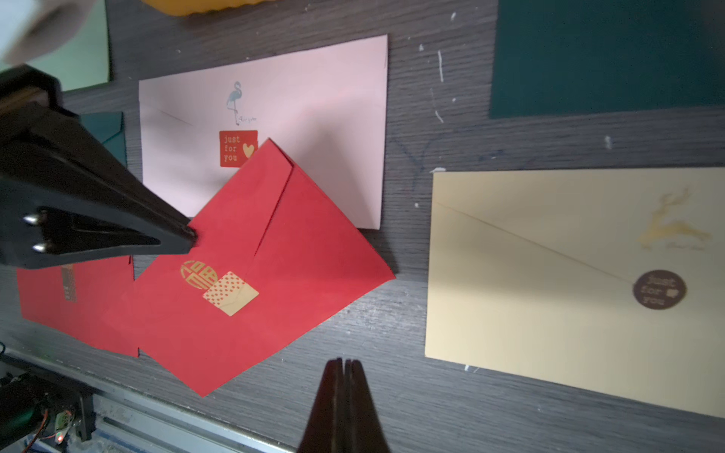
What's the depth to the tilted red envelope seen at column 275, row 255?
Roughly 15.3 centimetres.
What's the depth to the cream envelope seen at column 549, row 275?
Roughly 14.0 centimetres.
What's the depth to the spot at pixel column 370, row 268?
Roughly 15.9 centimetres.
